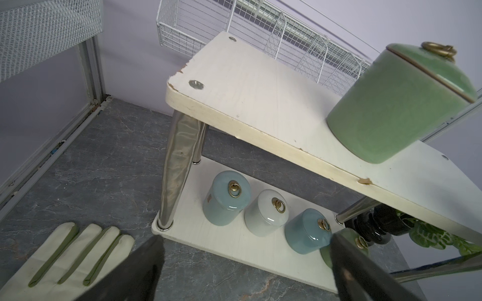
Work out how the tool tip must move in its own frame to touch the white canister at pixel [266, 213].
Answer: It's 4.7 cm right, 17.0 cm down and 18.1 cm forward in the gripper's frame.
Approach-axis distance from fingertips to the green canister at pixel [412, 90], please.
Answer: That'd be 7.7 cm.
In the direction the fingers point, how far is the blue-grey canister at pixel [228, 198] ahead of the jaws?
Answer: Looks like 17.6 cm.
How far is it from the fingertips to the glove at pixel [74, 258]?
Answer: 36.0 cm from the fingertips.
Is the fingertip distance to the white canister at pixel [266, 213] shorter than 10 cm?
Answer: No.
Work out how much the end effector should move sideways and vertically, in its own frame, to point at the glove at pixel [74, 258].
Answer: To center the glove at pixel [74, 258] on the tool axis, the gripper moves 28.2 cm left and 19.3 cm down.
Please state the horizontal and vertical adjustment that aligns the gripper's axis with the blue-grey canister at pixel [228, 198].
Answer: Go 2.7 cm left and 12.8 cm down.
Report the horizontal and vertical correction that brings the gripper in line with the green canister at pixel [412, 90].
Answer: Roughly 13.5 cm right and 6.6 cm up.
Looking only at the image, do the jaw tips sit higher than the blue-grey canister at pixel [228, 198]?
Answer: No.
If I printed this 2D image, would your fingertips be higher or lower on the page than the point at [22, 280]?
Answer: The fingertips are higher in the 2D image.
